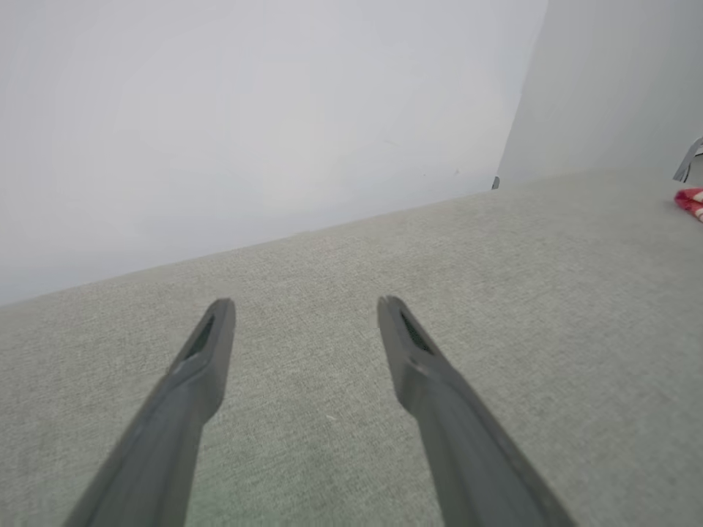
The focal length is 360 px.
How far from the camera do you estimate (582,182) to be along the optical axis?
16.52 inches

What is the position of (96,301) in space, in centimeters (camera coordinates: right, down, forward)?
(-18.0, 2.7, 23.0)

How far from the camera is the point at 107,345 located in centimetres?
19.8

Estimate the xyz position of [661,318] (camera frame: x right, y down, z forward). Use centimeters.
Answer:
(19.1, 3.4, 23.8)

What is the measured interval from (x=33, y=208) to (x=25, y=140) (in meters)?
0.07

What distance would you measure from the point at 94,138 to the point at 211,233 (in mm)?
163

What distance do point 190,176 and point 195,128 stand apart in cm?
5.3

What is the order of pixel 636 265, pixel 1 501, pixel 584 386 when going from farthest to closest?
pixel 636 265 > pixel 584 386 > pixel 1 501

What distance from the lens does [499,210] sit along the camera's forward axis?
34.9cm

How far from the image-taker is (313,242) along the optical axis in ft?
0.96

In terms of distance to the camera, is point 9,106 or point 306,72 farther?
point 306,72

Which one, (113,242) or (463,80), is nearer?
(113,242)

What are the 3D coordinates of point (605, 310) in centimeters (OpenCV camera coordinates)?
(15.7, 2.9, 23.9)

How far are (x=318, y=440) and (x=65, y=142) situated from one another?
1.130ft

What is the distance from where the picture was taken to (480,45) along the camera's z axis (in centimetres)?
50.2

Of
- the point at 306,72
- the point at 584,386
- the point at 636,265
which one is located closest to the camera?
the point at 584,386

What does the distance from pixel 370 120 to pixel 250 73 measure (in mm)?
174

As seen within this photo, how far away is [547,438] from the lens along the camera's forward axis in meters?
0.17

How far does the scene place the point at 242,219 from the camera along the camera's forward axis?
0.44 meters

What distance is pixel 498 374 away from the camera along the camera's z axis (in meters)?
0.20

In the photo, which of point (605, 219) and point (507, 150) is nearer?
point (605, 219)

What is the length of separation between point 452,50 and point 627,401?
461mm

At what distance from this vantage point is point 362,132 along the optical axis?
47.3 cm
